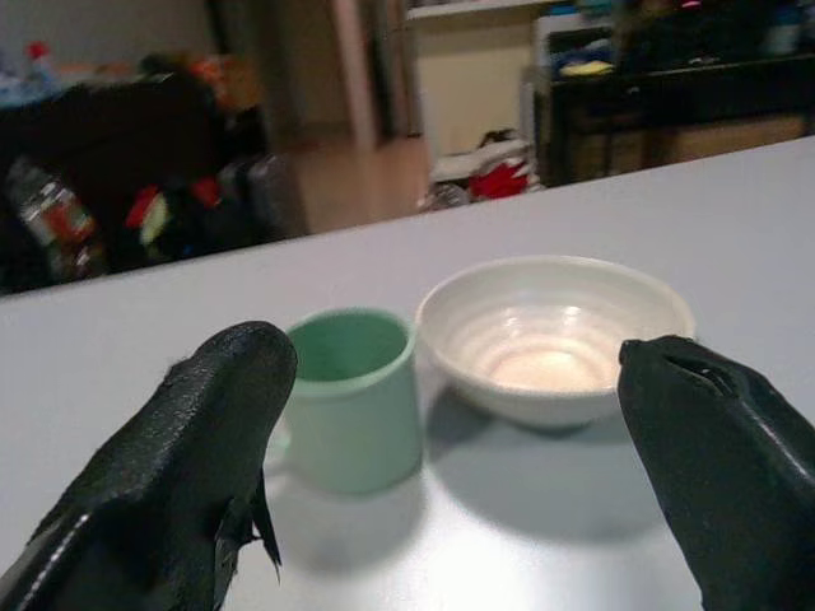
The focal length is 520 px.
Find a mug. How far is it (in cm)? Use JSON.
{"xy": [350, 396], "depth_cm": 25.7}
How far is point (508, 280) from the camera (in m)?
0.387
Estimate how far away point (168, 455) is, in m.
0.060
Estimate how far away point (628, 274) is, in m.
0.351
